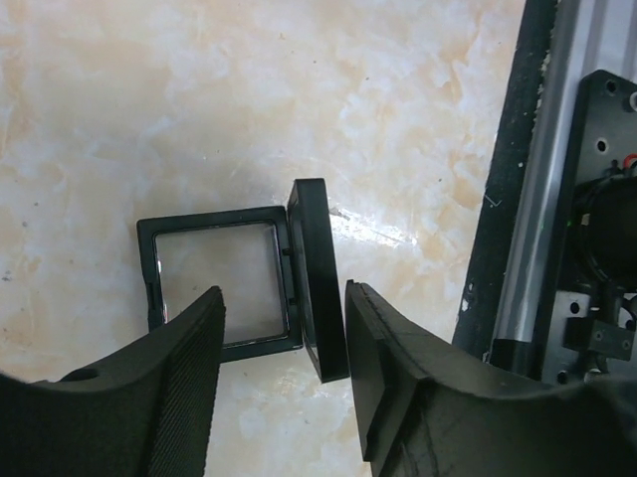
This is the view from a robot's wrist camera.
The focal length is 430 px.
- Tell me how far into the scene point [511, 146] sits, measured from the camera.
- I'd say 28.1 centimetres.
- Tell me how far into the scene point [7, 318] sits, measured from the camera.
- I'd say 17.7 centimetres.
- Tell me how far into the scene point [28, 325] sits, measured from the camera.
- I'd say 17.9 centimetres.
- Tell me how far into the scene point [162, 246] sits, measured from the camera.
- I'd say 19.8 centimetres.
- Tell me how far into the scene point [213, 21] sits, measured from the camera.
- I'd say 21.6 centimetres.
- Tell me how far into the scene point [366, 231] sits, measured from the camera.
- I'd say 23.1 centimetres.
